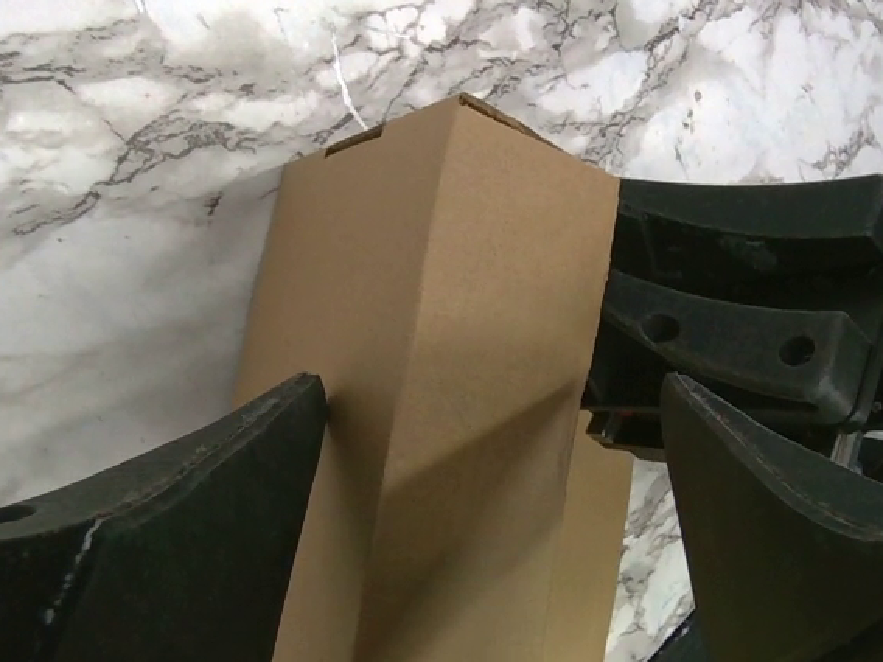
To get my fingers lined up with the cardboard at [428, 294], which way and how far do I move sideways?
Left by 1.2 centimetres
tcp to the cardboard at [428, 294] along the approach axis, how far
0.7 centimetres
